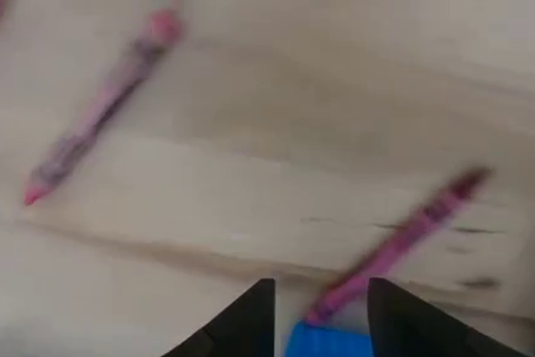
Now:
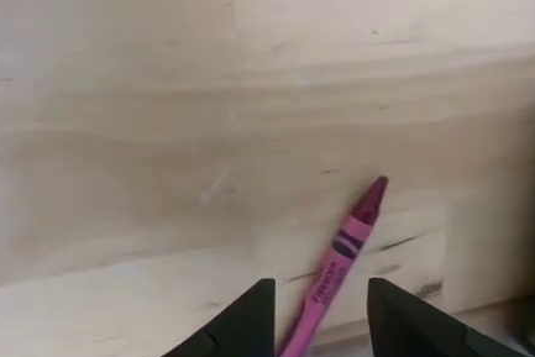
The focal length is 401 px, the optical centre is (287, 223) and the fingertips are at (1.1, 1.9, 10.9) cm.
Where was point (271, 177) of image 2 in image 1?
[401, 136]
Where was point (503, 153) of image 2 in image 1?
out of view
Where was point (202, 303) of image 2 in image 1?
[305, 216]
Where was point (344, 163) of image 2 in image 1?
[462, 147]
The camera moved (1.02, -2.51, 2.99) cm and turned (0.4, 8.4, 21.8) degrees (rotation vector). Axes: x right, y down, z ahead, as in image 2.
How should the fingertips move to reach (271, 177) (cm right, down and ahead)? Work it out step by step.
In image 1: (401, 136)
Lens distortion: small
Corrected for the turn = (401, 136) rotated by (-0.4, -8.4, -21.8) degrees = (302, 117)
Shift in y = 117 - 177 = -60 px
Pixels from centre = 117 - 223 = -106 px
Depth = (focal length * move down - pixels from centre * move ahead) / shift = (401 * (-2.51) - (-106) * 2.99) / (-60) = (-1006.51 - (-316.94)) / (-60) = -689.57 / (-60) = 11.5 cm
Right of the camera = (x - centre x) * depth / focal length = (271 - 287) * 11.5 / 401 = -0.5 cm
Down from the camera = (y - centre y) * depth / focal length = (177 - 223) * 11.5 / 401 = -1.3 cm
From the fingertips = (right, down, depth) - fingertips = (-0.5, -1.3, 11.5) - (1.1, 1.9, 10.9) = (-1.6, -3.2, 0.6) cm
If I closed now, would that point be between the fingertips? no
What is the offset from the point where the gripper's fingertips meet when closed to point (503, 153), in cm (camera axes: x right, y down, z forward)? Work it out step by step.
In image 1: out of view, so can't triangulate
Estimated depth ~ 12.6 cm
Right of the camera = (x - centre x) * depth / focal length = (503 - 287) * 12.6 / 401 = 6.8 cm
Down from the camera = (y - centre y) * depth / focal length = (153 - 223) * 12.6 / 401 = -2.2 cm
From the fingertips = (right, down, depth) - fingertips = (6.8, -2.2, 12.6) - (1.1, 1.9, 10.9) = (5.7, -4.1, 1.7) cm
If I closed now, would that point be between the fingertips? no
